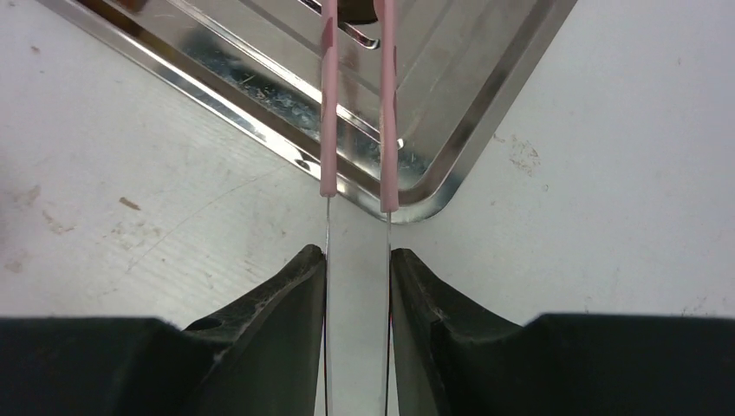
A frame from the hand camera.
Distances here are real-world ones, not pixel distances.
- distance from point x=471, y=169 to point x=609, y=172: 10.1 cm
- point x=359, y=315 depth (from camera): 24.1 cm
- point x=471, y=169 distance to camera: 24.5 cm
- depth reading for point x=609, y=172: 25.8 cm
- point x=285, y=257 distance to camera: 23.3 cm
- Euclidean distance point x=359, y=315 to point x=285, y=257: 6.0 cm
